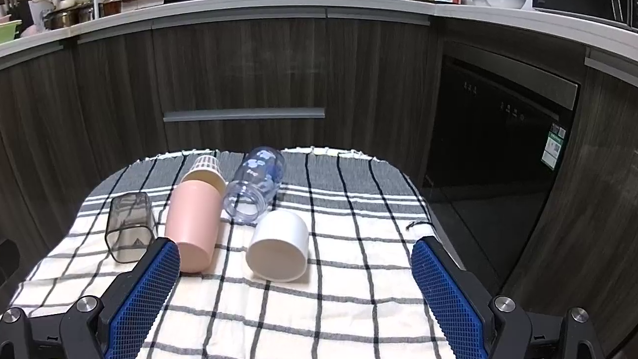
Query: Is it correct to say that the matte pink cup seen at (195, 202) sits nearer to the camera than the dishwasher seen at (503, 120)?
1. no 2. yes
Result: 2. yes
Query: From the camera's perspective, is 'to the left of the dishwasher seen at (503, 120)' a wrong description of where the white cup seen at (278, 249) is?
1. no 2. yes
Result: 1. no
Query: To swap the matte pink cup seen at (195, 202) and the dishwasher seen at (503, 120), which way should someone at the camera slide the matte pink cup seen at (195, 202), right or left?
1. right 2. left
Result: 1. right
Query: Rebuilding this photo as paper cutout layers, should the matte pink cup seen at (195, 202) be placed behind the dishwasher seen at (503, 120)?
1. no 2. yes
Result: 1. no
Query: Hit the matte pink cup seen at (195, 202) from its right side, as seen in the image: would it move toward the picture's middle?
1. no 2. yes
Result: 1. no
